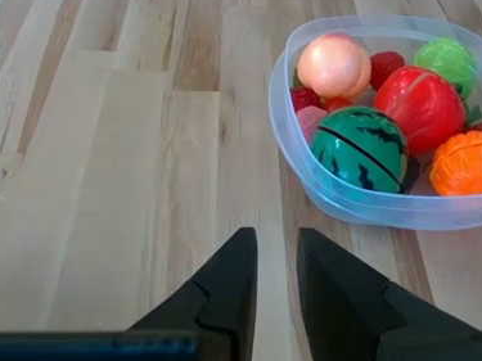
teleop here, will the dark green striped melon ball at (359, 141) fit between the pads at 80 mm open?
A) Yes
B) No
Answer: A) Yes
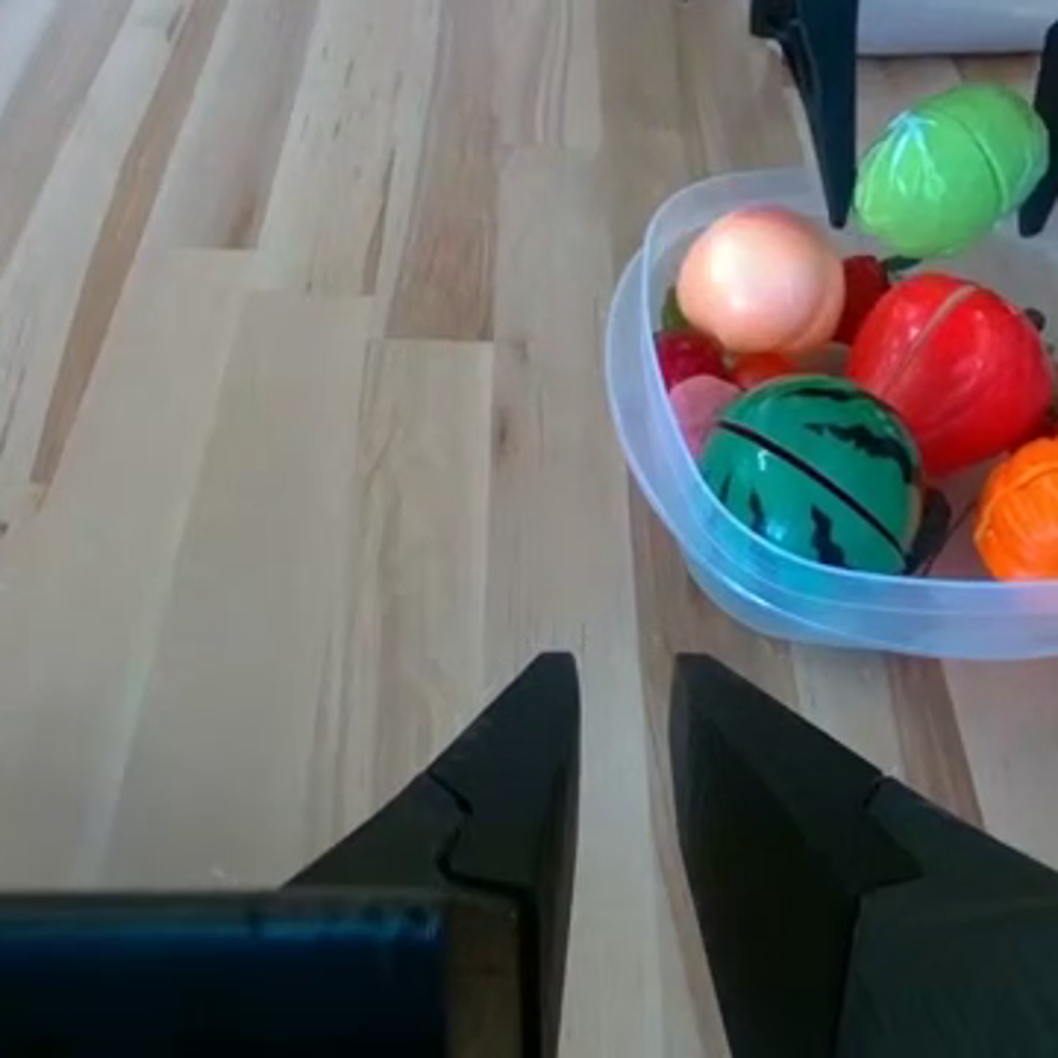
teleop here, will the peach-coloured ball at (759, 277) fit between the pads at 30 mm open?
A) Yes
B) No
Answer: B) No
